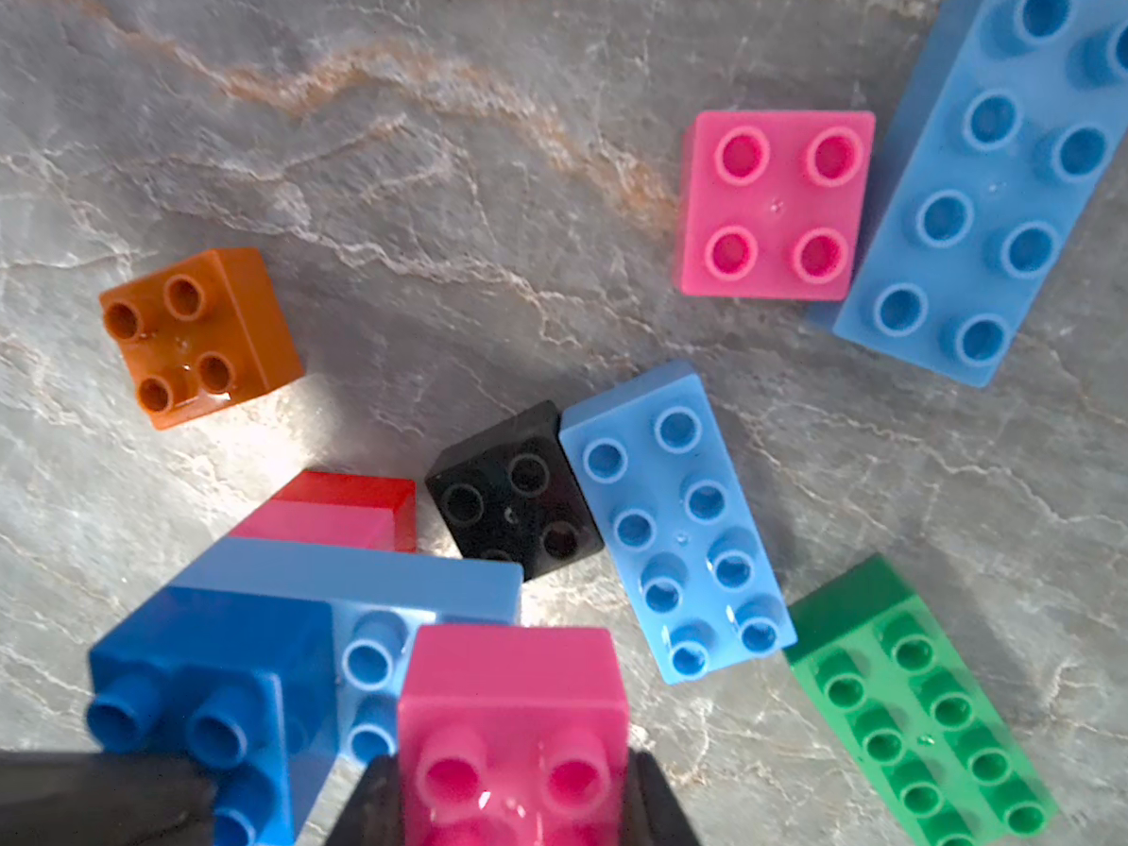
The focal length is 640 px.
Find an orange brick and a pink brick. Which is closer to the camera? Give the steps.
Orange brick: pixel (196, 324), depth ~ 14.1 cm
Pink brick: pixel (511, 698), depth ~ 8.5 cm
Depths: 8.5 < 14.1
Closer to the camera: pink brick
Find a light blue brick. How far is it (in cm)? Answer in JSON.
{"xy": [1047, 53], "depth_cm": 10.9}
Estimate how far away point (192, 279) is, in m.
0.134
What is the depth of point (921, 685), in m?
0.142
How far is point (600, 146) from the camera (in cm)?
13.9
